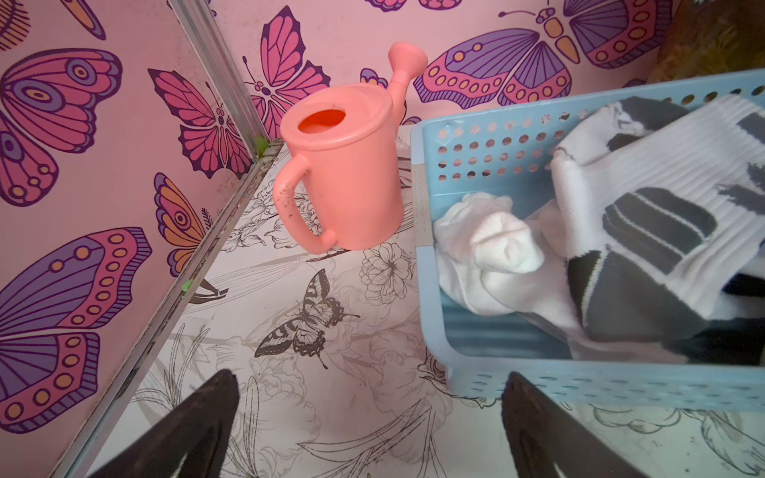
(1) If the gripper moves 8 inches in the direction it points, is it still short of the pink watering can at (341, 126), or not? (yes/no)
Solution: No.
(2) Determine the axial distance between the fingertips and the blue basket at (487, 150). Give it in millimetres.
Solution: 206 millimetres.
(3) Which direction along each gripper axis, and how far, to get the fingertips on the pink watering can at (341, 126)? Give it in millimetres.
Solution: 21 millimetres left, 65 millimetres up, 150 millimetres forward.
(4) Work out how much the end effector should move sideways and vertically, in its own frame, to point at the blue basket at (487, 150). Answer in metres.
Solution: 0.12 metres right, 0.04 metres up.
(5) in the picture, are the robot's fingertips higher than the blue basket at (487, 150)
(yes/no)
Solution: No.
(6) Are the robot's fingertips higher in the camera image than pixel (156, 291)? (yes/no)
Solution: No.
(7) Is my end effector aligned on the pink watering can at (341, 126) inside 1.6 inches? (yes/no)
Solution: No.
